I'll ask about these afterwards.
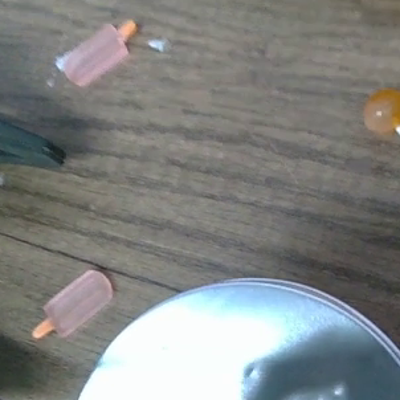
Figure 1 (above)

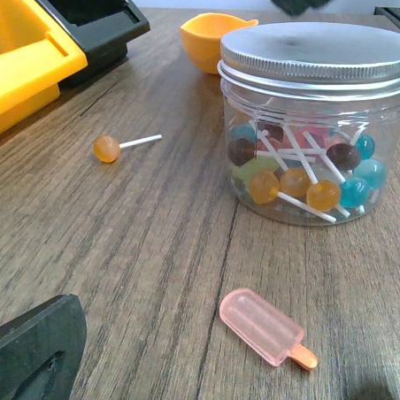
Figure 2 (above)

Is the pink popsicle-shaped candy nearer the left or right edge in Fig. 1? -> Left.
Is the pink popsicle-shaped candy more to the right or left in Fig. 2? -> Right.
